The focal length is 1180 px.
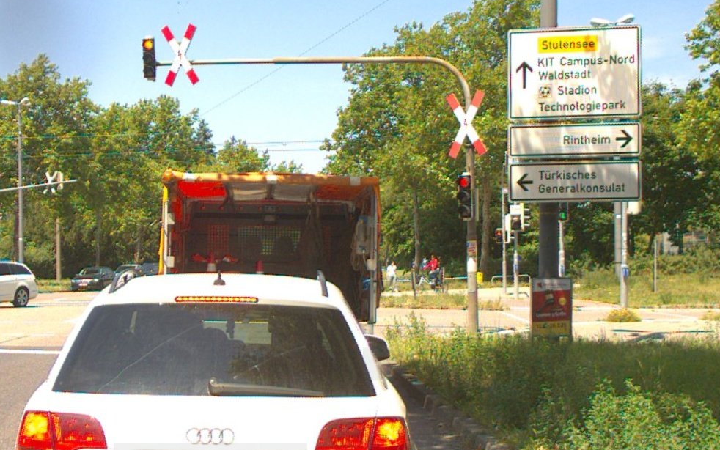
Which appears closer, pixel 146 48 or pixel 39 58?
pixel 146 48

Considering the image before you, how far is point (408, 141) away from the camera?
65815mm

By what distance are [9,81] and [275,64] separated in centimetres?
5394

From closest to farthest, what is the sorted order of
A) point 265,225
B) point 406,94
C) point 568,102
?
1. point 265,225
2. point 568,102
3. point 406,94

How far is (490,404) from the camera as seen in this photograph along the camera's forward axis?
11274 mm

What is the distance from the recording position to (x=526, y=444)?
9.12 meters

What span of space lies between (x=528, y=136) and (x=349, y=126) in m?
50.9

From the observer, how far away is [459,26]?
6338 cm

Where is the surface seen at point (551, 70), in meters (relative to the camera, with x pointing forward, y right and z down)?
(18.95, 2.96, -2.28)

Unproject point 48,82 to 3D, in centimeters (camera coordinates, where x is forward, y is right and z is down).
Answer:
(7448, -1993, -873)

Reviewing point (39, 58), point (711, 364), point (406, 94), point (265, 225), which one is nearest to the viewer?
point (265, 225)

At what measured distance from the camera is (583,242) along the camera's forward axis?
219 feet

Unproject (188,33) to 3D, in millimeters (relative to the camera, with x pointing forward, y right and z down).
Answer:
(25452, -3705, -3957)

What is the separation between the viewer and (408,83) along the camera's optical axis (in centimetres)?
7195

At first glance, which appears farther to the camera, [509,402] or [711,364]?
[711,364]

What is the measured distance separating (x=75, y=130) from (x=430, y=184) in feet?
77.4

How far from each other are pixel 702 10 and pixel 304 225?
44.1 meters

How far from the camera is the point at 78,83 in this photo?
250ft

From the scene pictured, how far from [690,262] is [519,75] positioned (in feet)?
151

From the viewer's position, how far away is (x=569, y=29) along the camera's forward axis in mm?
18915

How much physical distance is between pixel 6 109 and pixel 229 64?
54.2m

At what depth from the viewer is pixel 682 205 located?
64.6 m

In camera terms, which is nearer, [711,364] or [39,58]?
[711,364]
